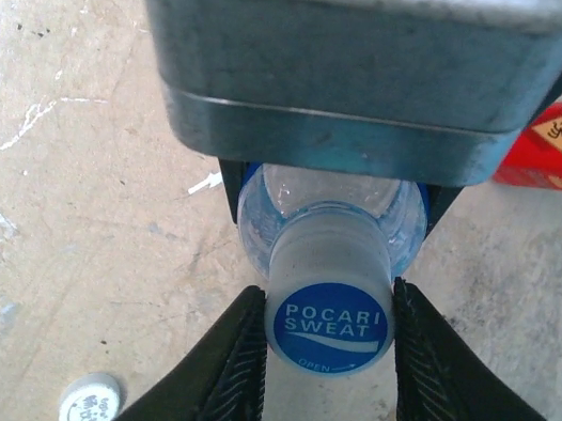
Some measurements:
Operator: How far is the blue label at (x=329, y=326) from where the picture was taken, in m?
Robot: I'd estimate 0.088 m.
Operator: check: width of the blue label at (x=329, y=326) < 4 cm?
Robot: yes
